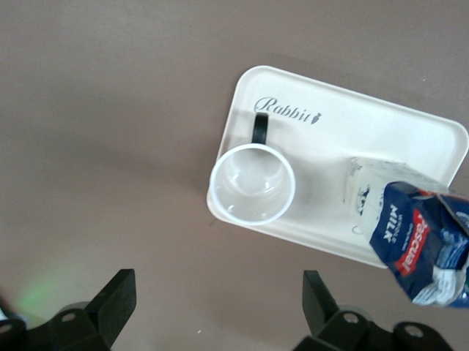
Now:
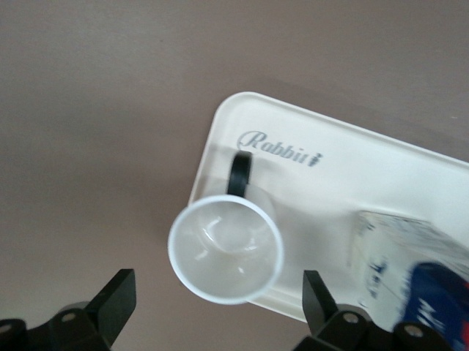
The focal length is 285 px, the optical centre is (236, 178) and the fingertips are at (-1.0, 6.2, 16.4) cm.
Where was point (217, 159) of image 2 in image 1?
[238, 121]
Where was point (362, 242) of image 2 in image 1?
[353, 180]
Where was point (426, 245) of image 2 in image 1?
[398, 175]
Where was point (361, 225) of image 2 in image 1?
[352, 168]
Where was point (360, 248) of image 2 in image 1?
[352, 185]
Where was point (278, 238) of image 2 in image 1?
[292, 174]
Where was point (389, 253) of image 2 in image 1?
[371, 181]
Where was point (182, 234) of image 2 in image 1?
[218, 177]
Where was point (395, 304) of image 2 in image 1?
[374, 214]
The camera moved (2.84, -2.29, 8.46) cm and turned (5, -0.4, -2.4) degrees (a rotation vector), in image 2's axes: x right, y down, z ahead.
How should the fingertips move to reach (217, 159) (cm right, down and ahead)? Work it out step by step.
Match in image 1: (238, 121)
Lens distortion: small
With the camera's turn undone = (238, 121) rotated by (-5, 0.4, 2.4) degrees = (242, 147)
Parallax in x = 242 − 217 = 25 px
Pixels from centre = 242 − 236 = 6 px
Depth = (focal length × move right − pixels from centre × move ahead) / parallax = (285 × 2.84 − 6 × 8.46) / 25 = (809.4 − 50.76) / 25 = 758.64 / 25 = 30.3 cm
Right of the camera = (x − centre x) × depth / focal length = (217 − 236) × 30.3 / 285 = -2.0 cm
Down from the camera = (y − centre y) × depth / focal length = (159 − 178) × 30.3 / 285 = -2.0 cm
Offset = (right, down, depth) − fingertips = (-2.0, -2.0, 30.3) − (-1.0, 6.2, 16.4) = (-1.0, -8.2, 13.9) cm
Between the fingers? no
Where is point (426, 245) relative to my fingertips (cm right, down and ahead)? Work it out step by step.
Match in image 1: (398, 175)
Lens distortion: small
With the camera's turn undone = (398, 175) rotated by (-5, 0.4, 2.4) degrees = (401, 207)
Parallax in y = 207 − 245 = -38 px
Pixels from centre = 207 − 178 = 29 px
Depth = (focal length × move down − pixels from centre × move ahead) / parallax = (285 × (-2.29) − 29 × 8.46) / (-38) = (-652.65 − 245.34) / (-38) = -897.99 / (-38) = 23.6 cm
Right of the camera ≈ 15.9 cm
Down from the camera ≈ 5.6 cm
Offset = (right, down, depth) − fingertips = (15.9, 5.6, 23.6) − (-1.0, 6.2, 16.4) = (16.9, -0.6, 7.2) cm
Between the fingers? no
